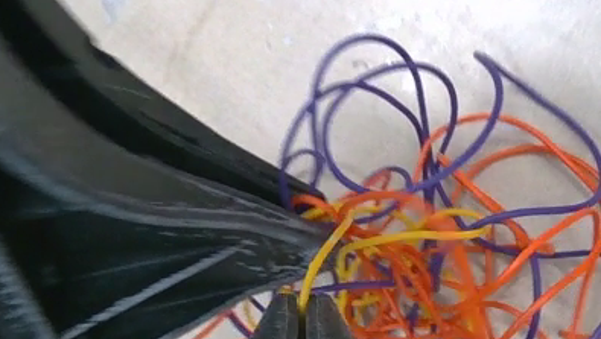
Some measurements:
How far into the scene is the spot at (589, 139), counting from the camera (inches)? Just the number. -> 7.6
How far into the scene is the spot at (443, 272), counting from the camera (inches)? Just the number. -> 8.1
How far into the scene is the spot at (262, 105), counting from the camera (inches)? Just the number. -> 10.1
How far into the scene is the spot at (382, 113), counting from the camera (inches)? Just the number. -> 9.0
